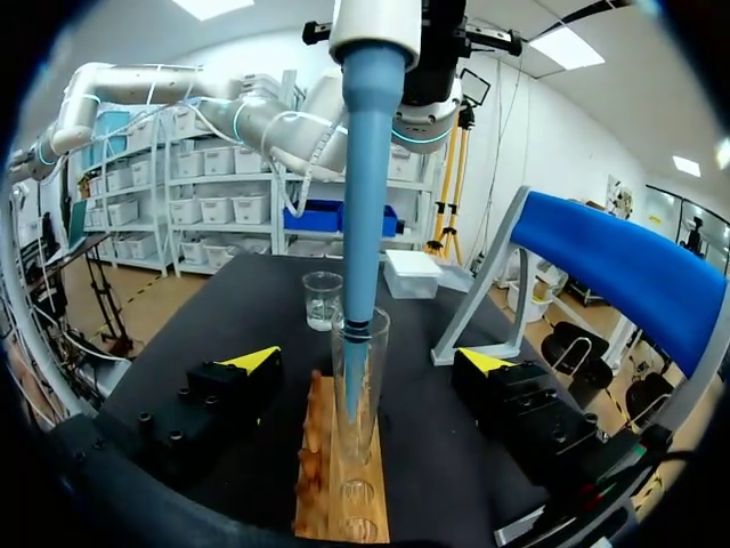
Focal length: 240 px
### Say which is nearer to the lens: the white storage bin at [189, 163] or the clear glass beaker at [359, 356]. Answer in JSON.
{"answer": "clear glass beaker"}

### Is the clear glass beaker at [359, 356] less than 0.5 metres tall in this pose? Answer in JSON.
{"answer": true}

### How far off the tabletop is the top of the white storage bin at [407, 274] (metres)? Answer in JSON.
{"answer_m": 0.063}

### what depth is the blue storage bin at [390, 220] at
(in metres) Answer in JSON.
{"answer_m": 1.721}

